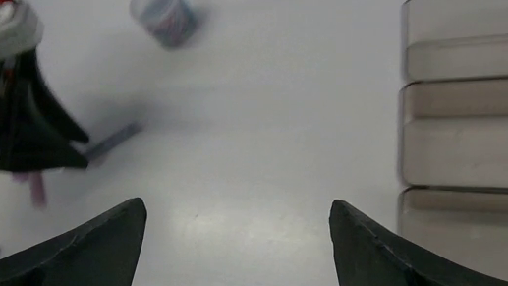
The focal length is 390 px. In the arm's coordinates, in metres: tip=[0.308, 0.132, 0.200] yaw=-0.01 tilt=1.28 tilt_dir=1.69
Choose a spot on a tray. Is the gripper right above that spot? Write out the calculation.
Tray: pixel (478, 124)
Where the gripper would land: (339, 262)
Error right in the image ≈ 0.117 m
Error up in the image ≈ 0.100 m
Image right, in the arm's axes = (cos(yaw), sin(yaw)) = (cos(-0.01), sin(-0.01)) = (1.000, -0.010)
Image up, in the arm's axes = (-sin(yaw), cos(yaw)) = (0.010, 1.000)
Move = error right × image right + error up × image up = 0.117 × (1.000, -0.010) + 0.100 × (0.010, 1.000) = (0.118, 0.099) m
Target = tip + move = (0.308, 0.132) + (0.118, 0.099) = (0.426, 0.231) m
Distance to move = √(0.118² + 0.099²) = 0.154 m
Lined up (within 0.02 m)? 0.154 ≥ 0.02, so no
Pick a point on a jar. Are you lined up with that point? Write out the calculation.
Jar: pixel (163, 11)
Where the gripper would land: (339, 262)
Error right in the image ≈ -0.155 m
Error up in the image ≈ 0.261 m
Image right, in the arm's axes = (cos(yaw), sin(yaw)) = (cos(-0.01), sin(-0.01)) = (1.000, -0.010)
Image up, in the arm's axes = (-sin(yaw), cos(yaw)) = (0.010, 1.000)
Move = error right × image right + error up × image up = -0.155 × (1.000, -0.010) + 0.261 × (0.010, 1.000) = (-0.152, 0.263) m
Target = tip + move = (0.308, 0.132) + (-0.152, 0.263) = (0.156, 0.395) m
Distance to move = √((-0.152)² + 0.263²) = 0.304 m
Lined up (within 0.02 m)? 0.304 ≥ 0.02, so no
